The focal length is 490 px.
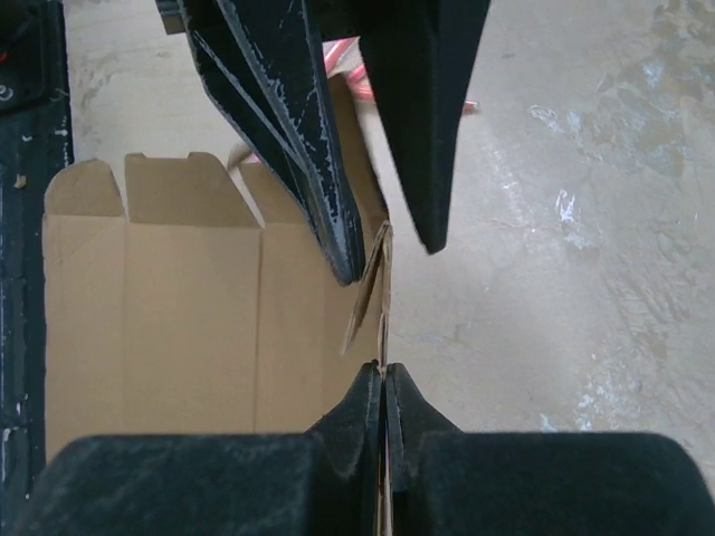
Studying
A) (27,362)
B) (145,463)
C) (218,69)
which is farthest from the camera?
(27,362)

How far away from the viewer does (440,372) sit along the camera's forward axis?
1.002ft

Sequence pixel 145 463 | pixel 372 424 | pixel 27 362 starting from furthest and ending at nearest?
pixel 27 362 > pixel 372 424 > pixel 145 463

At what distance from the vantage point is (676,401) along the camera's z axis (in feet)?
0.891

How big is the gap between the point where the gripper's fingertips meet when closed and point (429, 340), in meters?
0.172

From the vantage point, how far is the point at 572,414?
0.923 ft

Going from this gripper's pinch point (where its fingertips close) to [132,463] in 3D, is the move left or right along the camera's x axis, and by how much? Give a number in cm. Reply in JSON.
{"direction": "left", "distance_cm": 2.4}

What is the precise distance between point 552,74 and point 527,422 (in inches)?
10.32

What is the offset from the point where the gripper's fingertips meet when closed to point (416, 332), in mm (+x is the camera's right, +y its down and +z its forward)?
(31, 14, 170)

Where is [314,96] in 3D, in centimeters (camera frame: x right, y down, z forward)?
(-1.0, -3.9, 11.2)

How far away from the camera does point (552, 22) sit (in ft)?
1.260

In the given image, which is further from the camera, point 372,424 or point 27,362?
point 27,362

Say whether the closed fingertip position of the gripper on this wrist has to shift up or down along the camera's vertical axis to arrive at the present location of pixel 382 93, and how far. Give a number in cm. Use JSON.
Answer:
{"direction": "up", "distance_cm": 8.0}

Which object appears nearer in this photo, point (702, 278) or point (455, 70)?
point (455, 70)

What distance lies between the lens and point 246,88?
139mm

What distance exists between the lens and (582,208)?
1.066 ft

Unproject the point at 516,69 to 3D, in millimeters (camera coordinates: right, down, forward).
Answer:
(126, -156, 375)

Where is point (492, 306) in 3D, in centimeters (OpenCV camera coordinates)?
(8.9, 2.5, 31.4)

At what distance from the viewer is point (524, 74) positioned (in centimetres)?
37.2

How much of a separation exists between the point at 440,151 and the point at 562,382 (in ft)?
0.711

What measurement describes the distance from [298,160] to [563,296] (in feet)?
0.779

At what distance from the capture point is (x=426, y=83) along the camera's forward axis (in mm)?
119

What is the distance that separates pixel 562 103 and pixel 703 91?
10.1cm

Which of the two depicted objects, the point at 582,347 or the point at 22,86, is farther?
the point at 22,86

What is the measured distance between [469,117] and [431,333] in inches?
6.71

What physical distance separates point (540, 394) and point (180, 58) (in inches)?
16.23

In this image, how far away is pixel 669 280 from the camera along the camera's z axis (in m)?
0.296
